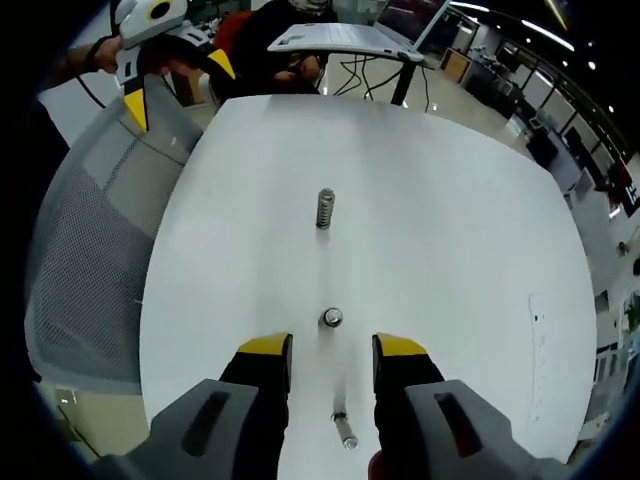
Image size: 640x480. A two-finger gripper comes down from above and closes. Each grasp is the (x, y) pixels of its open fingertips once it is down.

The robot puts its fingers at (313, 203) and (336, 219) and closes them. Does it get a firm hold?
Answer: Yes

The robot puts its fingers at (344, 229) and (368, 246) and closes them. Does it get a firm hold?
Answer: No

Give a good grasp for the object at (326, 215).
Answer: [[310, 227], [336, 197]]

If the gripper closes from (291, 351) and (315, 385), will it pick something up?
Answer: No

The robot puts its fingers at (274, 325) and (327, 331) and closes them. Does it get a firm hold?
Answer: No

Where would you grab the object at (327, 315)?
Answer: [[317, 302], [341, 337]]

